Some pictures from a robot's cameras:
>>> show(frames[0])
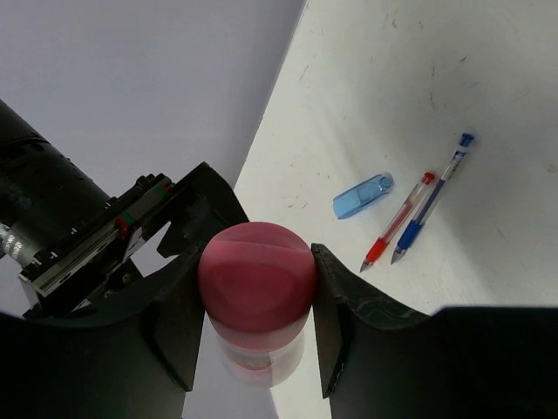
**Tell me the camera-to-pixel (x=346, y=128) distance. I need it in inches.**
around 14.9 inches

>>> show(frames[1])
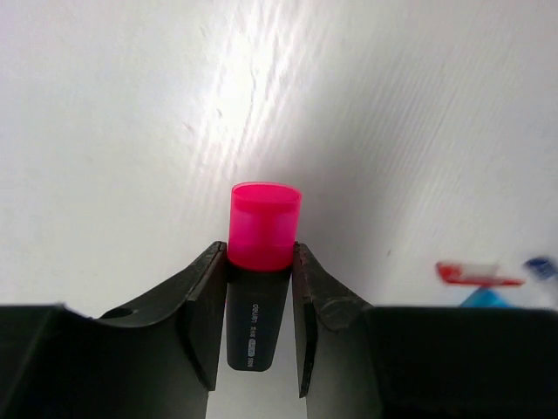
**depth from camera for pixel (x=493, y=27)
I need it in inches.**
around 6.7 inches

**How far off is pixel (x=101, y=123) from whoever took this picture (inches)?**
around 7.4 inches

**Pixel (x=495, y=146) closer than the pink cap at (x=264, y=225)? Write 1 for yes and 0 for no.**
0

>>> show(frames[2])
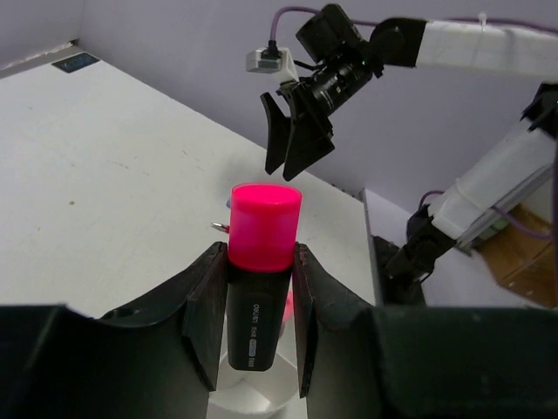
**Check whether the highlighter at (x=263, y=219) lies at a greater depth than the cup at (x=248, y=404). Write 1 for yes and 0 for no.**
0

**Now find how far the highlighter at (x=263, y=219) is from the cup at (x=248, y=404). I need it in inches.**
around 11.5 inches

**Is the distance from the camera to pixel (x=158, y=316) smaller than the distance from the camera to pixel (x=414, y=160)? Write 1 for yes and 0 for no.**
1

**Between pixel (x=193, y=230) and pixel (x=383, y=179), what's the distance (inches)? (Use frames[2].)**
around 21.7 inches

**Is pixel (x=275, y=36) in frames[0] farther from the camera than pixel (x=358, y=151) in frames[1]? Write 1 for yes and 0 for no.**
1

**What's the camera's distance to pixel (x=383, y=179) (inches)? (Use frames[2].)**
around 34.2 inches

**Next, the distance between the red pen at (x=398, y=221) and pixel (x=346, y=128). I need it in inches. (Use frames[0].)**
around 4.8 inches

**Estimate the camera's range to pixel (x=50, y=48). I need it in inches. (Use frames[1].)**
around 7.0 inches

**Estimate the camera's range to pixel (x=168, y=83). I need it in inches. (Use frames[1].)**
around 7.1 inches

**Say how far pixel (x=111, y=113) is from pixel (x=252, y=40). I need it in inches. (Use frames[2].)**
around 12.9 inches

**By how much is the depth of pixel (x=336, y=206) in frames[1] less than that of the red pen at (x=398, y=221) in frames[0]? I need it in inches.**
5.0 inches

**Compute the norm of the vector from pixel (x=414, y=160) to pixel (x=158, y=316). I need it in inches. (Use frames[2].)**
around 33.7 inches

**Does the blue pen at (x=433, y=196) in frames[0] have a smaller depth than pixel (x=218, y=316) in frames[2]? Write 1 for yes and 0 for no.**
0

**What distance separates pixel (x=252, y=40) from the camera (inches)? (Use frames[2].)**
around 28.2 inches

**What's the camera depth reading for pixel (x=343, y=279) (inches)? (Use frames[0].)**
around 3.9 inches

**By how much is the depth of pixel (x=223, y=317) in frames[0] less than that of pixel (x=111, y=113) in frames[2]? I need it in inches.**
19.2 inches

